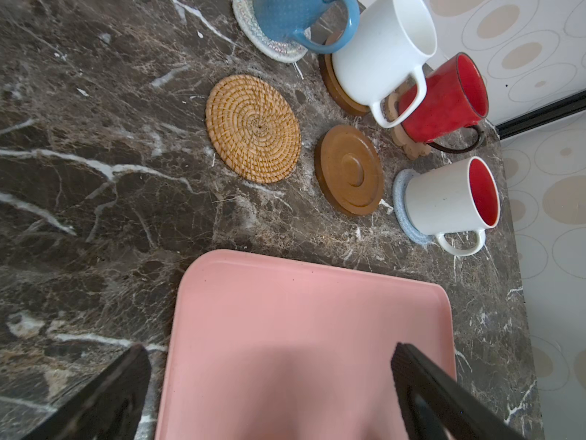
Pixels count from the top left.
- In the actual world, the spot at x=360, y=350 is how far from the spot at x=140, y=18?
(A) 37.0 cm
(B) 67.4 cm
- A
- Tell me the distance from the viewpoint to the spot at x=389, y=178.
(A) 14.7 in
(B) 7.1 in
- A
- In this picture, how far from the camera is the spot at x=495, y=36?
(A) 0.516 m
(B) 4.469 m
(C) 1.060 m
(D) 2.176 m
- A
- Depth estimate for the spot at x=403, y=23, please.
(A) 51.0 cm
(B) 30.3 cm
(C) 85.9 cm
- B
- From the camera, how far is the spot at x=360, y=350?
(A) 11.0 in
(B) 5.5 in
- A
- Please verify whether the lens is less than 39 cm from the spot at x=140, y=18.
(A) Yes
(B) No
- A
